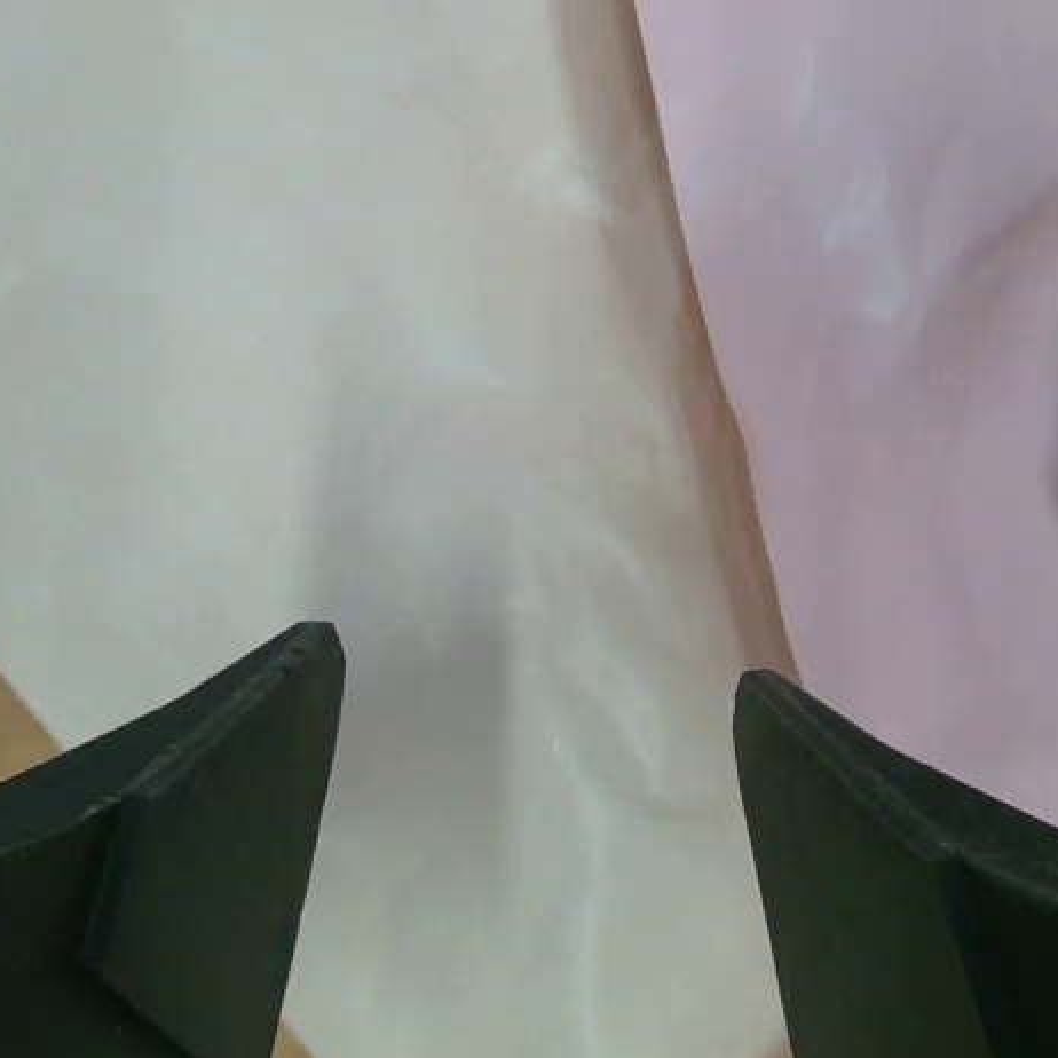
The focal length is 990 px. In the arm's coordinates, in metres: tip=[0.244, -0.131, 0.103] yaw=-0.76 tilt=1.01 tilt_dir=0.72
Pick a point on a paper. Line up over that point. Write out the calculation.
Paper: pixel (193, 285)
Where the gripper would land: (469, 684)
Offset right in the picture ≈ -0.070 m
Offset up in the picture ≈ 0.095 m
Picture right, in the arm's axes = (cos(yaw), sin(yaw)) = (cos(-0.76), sin(-0.76)) = (0.725, -0.689)
Picture up, in the arm's axes = (-sin(yaw), cos(yaw)) = (0.689, 0.725)
Move = offset right × picture right + offset up × picture up = -0.070 × (0.725, -0.689) + 0.095 × (0.689, 0.725) = (0.015, 0.117) m
Target = tip + move = (0.244, -0.131) + (0.015, 0.117) = (0.259, -0.014) m
Distance to move = √(0.015² + 0.117²) = 0.118 m
Already lined up (within 0.02 m)? 0.118 ≥ 0.02, so no
